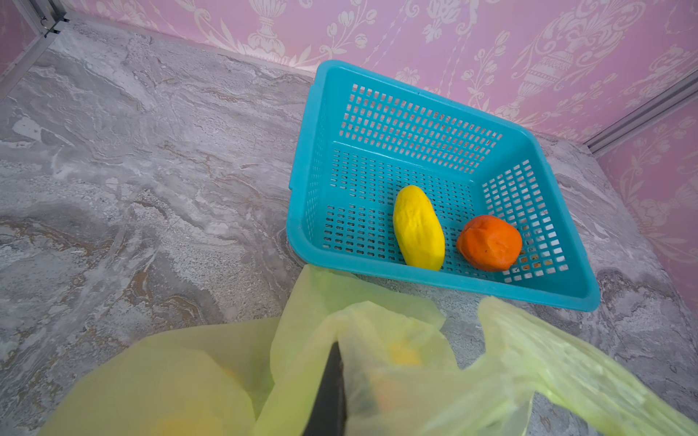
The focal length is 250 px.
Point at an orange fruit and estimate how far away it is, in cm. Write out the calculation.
Pixel: (490, 242)
Edges: (477, 267), (502, 220)
Size in pixels = √((502 - 477)² + (267 - 220)²) = 53 px
Real size ≈ 6.8 cm
Distance from the camera = focal length · real size / size in pixels = 250 · 6.8 / 53 = 32.1 cm
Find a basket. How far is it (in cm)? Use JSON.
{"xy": [386, 137], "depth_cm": 39.5}
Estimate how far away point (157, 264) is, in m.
0.255
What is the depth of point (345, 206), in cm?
35.0
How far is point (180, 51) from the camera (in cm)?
39.3
